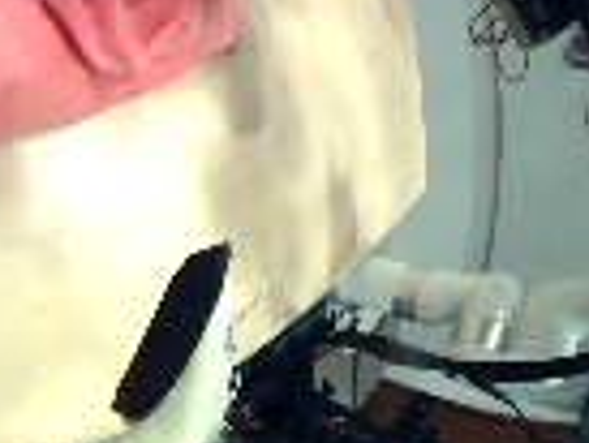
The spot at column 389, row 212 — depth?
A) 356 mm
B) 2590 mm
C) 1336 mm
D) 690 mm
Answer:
D
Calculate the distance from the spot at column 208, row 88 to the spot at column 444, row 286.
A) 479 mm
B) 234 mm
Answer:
A
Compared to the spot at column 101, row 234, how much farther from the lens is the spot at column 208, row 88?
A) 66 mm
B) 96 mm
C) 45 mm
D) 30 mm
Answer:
C
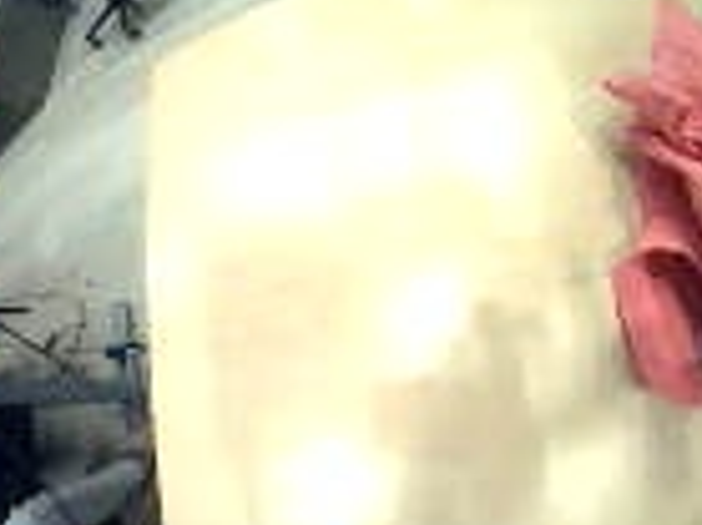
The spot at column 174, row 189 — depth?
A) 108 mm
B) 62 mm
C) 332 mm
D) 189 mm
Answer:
C
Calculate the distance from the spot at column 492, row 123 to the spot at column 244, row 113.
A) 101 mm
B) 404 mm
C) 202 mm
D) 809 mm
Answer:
C
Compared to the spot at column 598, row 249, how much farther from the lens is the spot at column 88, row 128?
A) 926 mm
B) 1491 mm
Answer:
B
